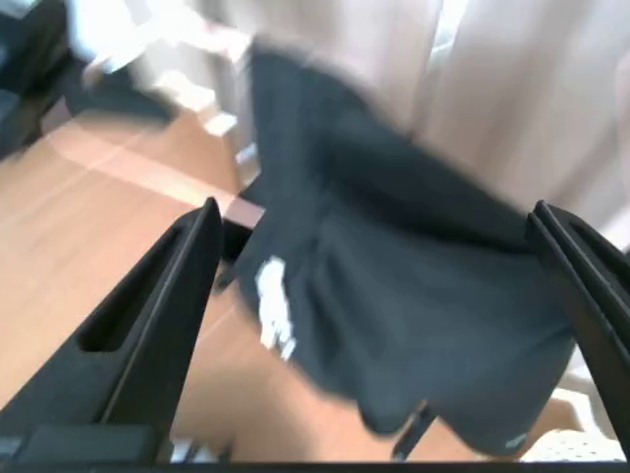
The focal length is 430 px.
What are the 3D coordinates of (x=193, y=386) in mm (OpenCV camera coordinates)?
(-360, 450, 1277)

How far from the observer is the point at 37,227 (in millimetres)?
1535

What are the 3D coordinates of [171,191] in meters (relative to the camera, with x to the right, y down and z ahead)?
(-0.546, -0.172, 1.647)

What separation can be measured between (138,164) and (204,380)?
0.910 metres

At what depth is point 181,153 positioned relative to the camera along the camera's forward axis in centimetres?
175.4

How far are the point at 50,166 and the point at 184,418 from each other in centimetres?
112.5

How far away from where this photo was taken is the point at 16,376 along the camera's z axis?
1249 mm

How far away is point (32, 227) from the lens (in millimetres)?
1533

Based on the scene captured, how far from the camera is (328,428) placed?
1.206 metres

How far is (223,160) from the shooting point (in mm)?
1732

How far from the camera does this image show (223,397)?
1259 millimetres

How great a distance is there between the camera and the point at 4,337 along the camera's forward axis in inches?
51.64

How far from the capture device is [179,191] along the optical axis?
164.9 cm

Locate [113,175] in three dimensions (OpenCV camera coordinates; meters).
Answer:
(-0.777, -0.236, 1.680)

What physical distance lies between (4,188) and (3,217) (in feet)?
0.464
